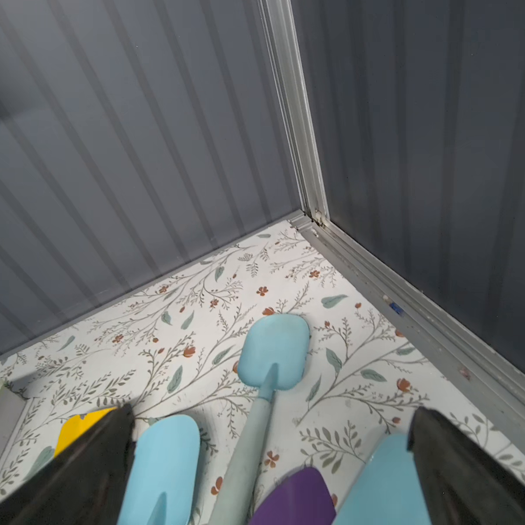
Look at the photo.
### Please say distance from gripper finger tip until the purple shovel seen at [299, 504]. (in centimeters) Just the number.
15.9

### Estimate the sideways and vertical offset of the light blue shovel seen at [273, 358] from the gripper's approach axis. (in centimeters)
left by 0.5 and down by 14.0

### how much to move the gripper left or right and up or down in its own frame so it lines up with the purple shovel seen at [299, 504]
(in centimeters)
right by 1.5 and down by 15.0

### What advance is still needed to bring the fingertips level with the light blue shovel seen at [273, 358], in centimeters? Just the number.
17.2

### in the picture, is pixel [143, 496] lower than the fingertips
yes

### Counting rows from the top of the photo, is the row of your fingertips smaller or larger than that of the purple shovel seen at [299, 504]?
smaller

